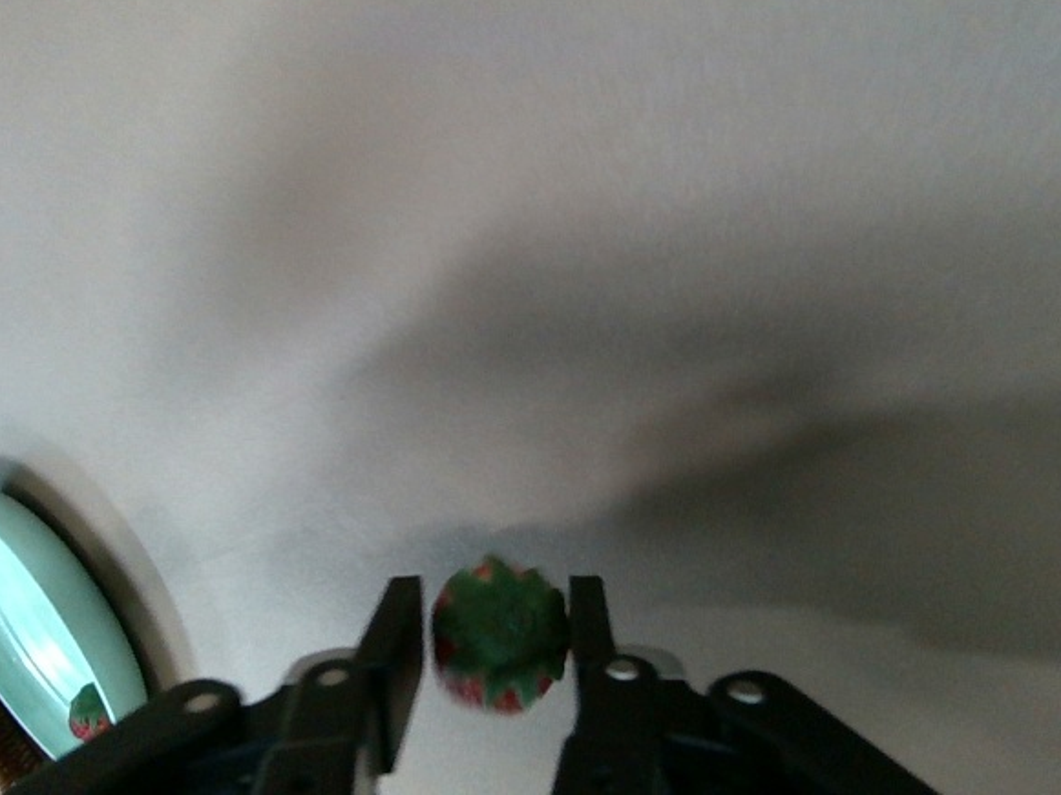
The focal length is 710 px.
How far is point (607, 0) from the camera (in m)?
0.123
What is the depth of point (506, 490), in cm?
17.8
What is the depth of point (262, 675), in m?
0.288
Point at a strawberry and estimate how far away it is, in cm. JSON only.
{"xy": [495, 636], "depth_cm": 14.1}
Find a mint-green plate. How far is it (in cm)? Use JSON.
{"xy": [26, 622], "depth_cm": 41.1}
